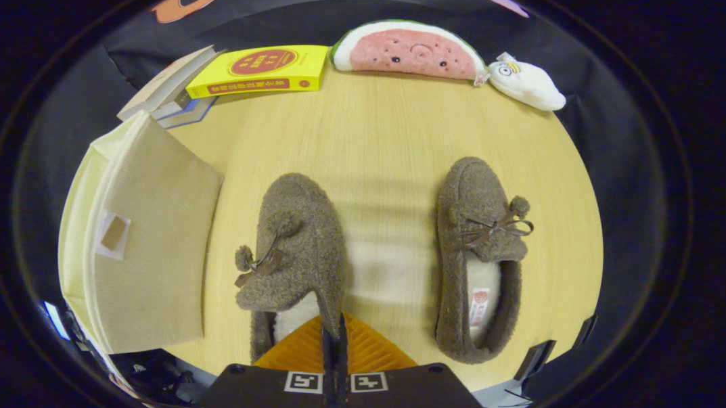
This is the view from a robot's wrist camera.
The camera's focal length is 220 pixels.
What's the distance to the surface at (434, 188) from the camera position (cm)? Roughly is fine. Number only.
25
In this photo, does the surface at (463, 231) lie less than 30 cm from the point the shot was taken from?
yep
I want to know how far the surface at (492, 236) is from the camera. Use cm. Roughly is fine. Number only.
16
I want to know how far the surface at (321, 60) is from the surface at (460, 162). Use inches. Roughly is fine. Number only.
13
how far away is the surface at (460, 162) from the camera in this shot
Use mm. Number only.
220
